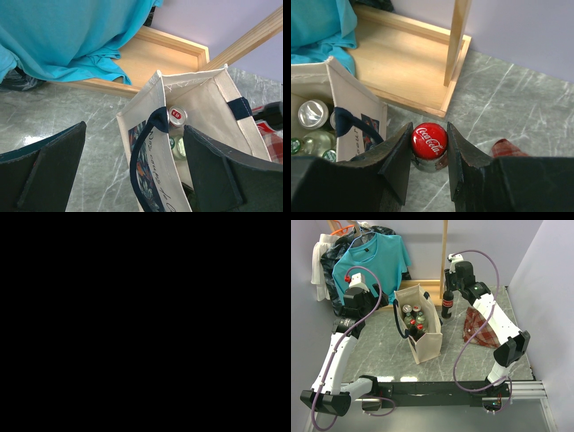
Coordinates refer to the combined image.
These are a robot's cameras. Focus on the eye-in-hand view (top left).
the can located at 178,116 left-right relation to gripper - right
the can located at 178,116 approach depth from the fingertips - 0.156m
